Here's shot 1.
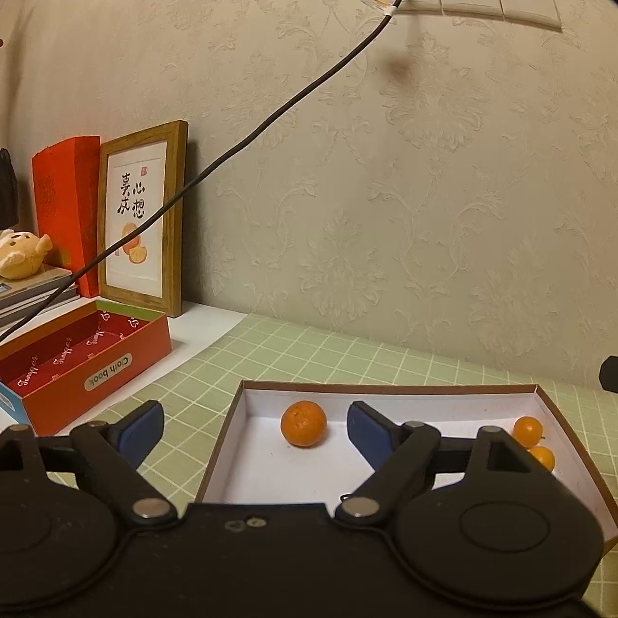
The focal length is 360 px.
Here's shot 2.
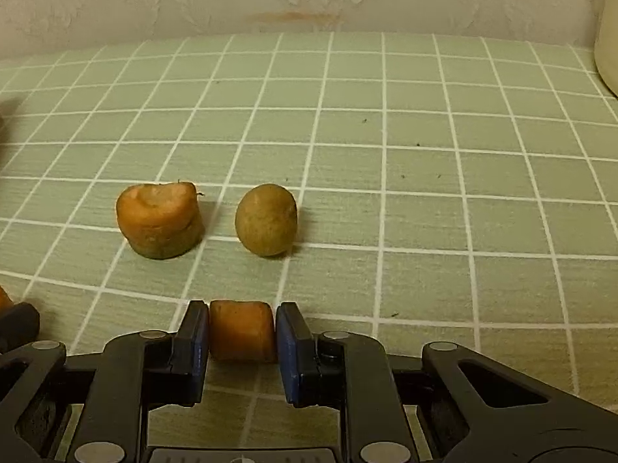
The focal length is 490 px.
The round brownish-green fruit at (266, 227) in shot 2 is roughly 1.0 inches across.
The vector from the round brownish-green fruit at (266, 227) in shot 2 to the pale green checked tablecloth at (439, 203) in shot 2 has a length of 3.2 inches.
